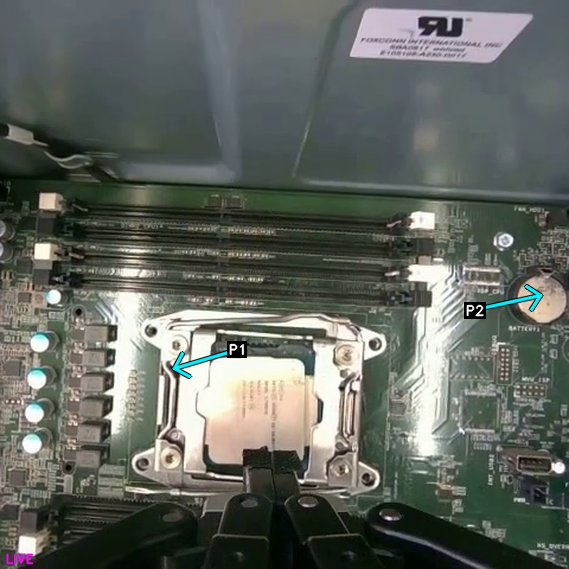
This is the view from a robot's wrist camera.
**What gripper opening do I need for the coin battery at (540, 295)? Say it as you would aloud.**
Two centimetres.

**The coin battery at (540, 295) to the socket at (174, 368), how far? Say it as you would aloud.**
Sixteen centimetres.

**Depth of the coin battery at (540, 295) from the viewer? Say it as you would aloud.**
Nineteen centimetres.

